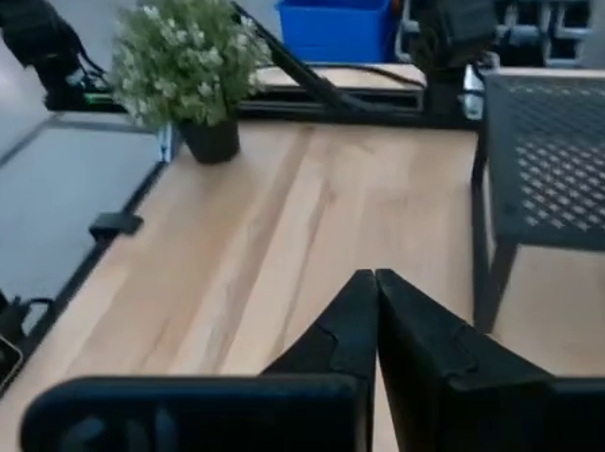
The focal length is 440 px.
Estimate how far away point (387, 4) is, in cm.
212.5
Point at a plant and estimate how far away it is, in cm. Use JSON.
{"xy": [190, 55], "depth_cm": 44.8}
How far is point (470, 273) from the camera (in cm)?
43.0
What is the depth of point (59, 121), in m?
2.403
